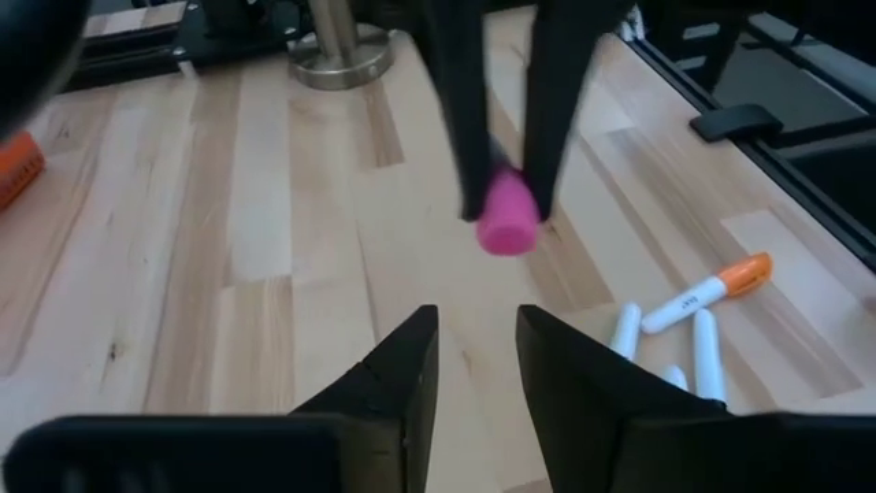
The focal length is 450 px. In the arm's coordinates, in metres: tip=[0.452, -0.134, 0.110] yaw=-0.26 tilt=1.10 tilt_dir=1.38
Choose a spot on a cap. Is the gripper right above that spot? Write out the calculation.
Cap: at (507, 225)
Going straight down, the gripper lands at: (499, 471)
Offset right in the picture ~ 0.008 m
Offset up in the picture ~ 0.010 m
Picture right, in the arm's axes = (cos(yaw), sin(yaw)) = (cos(-0.26), sin(-0.26)) = (0.966, -0.257)
Picture up, in the arm's axes = (-sin(yaw), cos(yaw)) = (0.257, 0.966)
Move = offset right * picture right + offset up * picture up = 0.008 * (0.966, -0.257) + 0.010 * (0.257, 0.966) = (0.010, 0.008) m
Goal = tip + move = (0.452, -0.134) + (0.010, 0.008) = (0.462, -0.126) m
Length of the move = sqrt(0.010**2 + 0.008**2) = 0.013 m
Lined up (within 0.02 m)? 0.013 < 0.02, so yes
